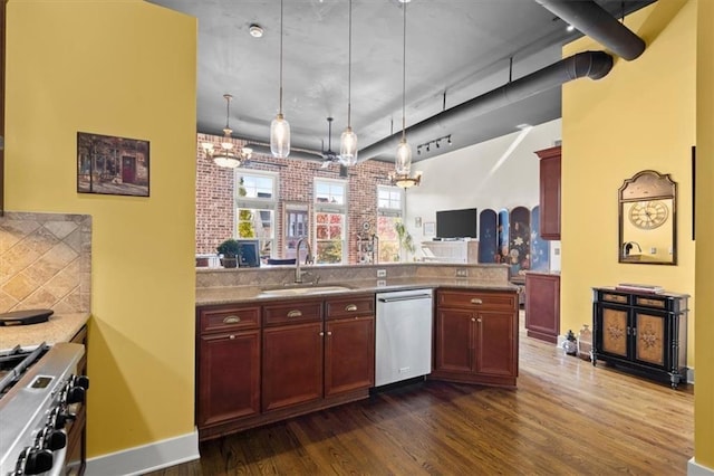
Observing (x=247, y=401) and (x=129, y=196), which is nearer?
(x=129, y=196)

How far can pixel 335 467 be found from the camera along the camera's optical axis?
6.84 ft

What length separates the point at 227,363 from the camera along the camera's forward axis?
7.71ft

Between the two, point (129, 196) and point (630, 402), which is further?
point (630, 402)

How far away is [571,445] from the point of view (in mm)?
2309

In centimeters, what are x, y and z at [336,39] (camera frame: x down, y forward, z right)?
(-210, 386, -22)

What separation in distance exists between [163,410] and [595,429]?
2808 mm

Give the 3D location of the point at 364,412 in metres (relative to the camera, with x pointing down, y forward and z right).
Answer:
(1.33, 2.76, 0.06)

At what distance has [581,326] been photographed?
4.20m

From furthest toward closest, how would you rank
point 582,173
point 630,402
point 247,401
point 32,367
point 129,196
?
1. point 582,173
2. point 630,402
3. point 247,401
4. point 129,196
5. point 32,367

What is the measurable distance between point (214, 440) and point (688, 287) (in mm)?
4230

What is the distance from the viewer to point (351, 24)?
3.56 meters

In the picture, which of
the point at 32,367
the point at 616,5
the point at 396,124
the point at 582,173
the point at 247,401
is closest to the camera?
the point at 32,367

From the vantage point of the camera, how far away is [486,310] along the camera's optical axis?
320 centimetres

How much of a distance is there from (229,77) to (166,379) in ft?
13.1

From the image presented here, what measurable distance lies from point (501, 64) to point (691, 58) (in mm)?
1767

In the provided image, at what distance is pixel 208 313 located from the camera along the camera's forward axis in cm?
230

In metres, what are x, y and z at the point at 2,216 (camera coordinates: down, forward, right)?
(-0.11, 1.78, -1.74)

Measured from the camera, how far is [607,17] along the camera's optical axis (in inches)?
122

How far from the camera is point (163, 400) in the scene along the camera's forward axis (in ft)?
6.90

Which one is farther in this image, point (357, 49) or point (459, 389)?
point (357, 49)

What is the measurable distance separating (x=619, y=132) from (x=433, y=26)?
2.29 metres

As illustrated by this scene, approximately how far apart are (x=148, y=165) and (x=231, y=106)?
4277 millimetres
